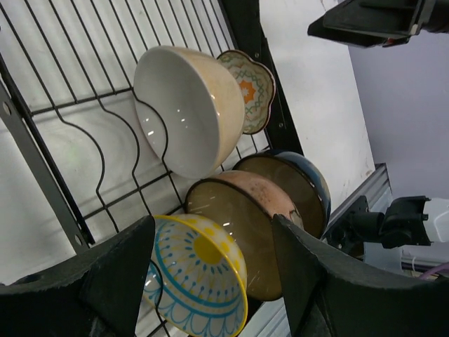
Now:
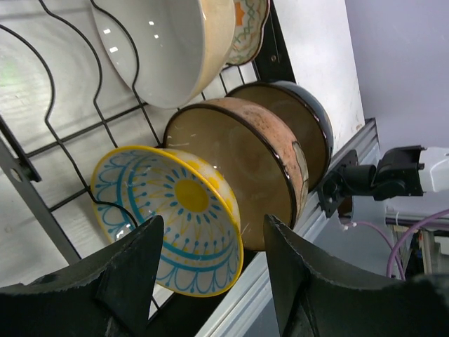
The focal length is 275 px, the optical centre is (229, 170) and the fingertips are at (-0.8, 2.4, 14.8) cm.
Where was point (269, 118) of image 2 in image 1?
[271, 192]
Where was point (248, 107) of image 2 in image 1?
[254, 183]
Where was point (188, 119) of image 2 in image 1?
[206, 188]
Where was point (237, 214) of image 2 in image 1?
[243, 273]
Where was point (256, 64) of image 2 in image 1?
[267, 130]
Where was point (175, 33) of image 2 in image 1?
[198, 116]
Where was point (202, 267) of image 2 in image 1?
[214, 314]
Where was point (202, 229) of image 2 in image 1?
[215, 279]
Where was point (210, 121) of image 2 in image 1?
[223, 190]
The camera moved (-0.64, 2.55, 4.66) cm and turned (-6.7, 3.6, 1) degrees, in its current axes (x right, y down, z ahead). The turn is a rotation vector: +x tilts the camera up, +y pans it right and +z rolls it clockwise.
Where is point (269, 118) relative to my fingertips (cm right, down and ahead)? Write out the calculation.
In image 1: (271, 192)
Lens distortion: small
Without the rotation = (271, 192) rotated by (6.7, -3.6, -1) degrees = (253, 159)
Shift in y = 159 - 118 = 41 px
Pixels from centre = 159 - 170 = -11 px
Depth = (focal length · move down - pixels from centre · move ahead) / shift = (275 · 2.55 - (-11) · 4.66) / 41 = (701.25 - (-51.26)) / 41 = 752.51 / 41 = 18.4 cm
Right of the camera = (x - centre x) · depth / focal length = (269 - 229) · 18.4 / 275 = 2.7 cm
Down from the camera = (y - centre y) · depth / focal length = (118 - 170) · 18.4 / 275 = -3.5 cm
Offset = (right, down, depth) - fingertips = (2.7, -3.5, 18.4) - (-0.8, 2.4, 14.8) = (3.5, -5.9, 3.6) cm
Would closing now pinch that exact spot? no
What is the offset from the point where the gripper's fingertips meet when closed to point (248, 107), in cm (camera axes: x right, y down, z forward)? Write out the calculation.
In image 1: (254, 183)
Lens distortion: small
Without the rotation = (254, 183) rotated by (6.7, -3.6, -1) degrees = (237, 151)
Shift in y = 151 - 107 = 44 px
Pixels from centre = 151 - 170 = -19 px
Depth = (focal length · move down - pixels from centre · move ahead) / shift = (275 · 2.55 - (-19) · 4.66) / 44 = (701.25 - (-88.54)) / 44 = 789.79 / 44 = 17.9 cm
Right of the camera = (x - centre x) · depth / focal length = (248 - 229) · 17.9 / 275 = 1.2 cm
Down from the camera = (y - centre y) · depth / focal length = (107 - 170) · 17.9 / 275 = -4.1 cm
Offset = (right, down, depth) - fingertips = (1.2, -4.1, 17.9) - (-0.8, 2.4, 14.8) = (2.0, -6.5, 3.1) cm
Would closing now pinch that exact spot? no
